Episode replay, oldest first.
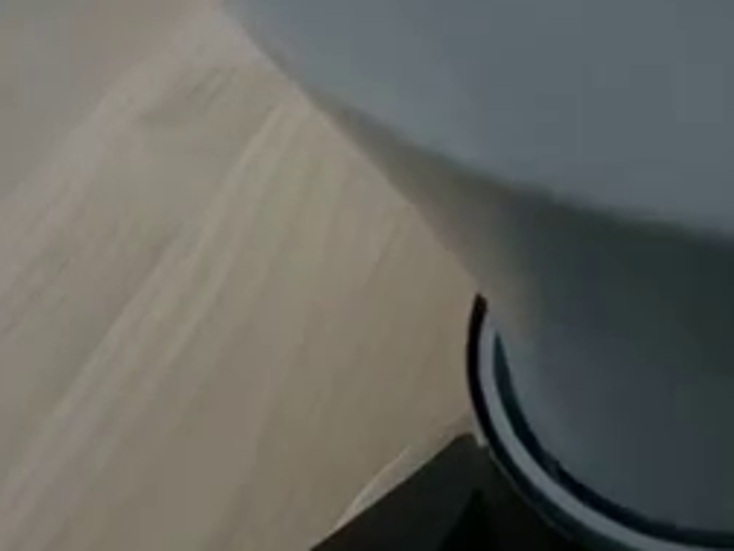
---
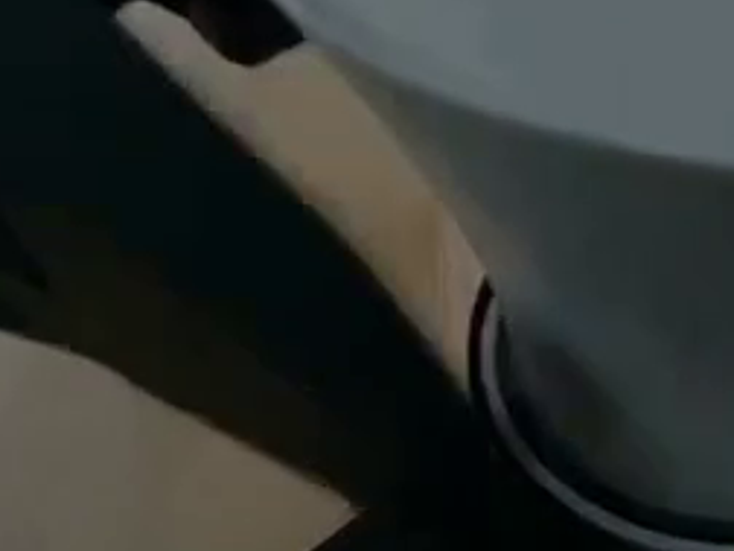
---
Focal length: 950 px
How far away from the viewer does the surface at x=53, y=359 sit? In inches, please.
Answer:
Approximately 7.5 inches.
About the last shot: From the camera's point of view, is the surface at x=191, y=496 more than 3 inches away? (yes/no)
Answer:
Yes.
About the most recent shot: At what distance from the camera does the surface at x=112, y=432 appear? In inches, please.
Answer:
Approximately 6.9 inches.
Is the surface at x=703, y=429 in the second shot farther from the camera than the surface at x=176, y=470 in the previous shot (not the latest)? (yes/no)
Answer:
No.
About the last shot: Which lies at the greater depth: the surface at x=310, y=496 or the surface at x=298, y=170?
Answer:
The surface at x=298, y=170.
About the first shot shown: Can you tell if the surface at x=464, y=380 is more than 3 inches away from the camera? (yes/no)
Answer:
Yes.
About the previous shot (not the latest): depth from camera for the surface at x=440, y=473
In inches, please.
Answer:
Approximately 3.7 inches.
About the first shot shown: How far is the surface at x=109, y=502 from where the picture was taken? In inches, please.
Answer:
Approximately 6.5 inches.
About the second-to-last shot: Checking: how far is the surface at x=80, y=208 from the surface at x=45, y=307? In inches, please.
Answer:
Approximately 1.2 inches.
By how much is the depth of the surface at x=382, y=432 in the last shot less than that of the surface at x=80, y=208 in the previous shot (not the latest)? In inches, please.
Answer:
5.8 inches.
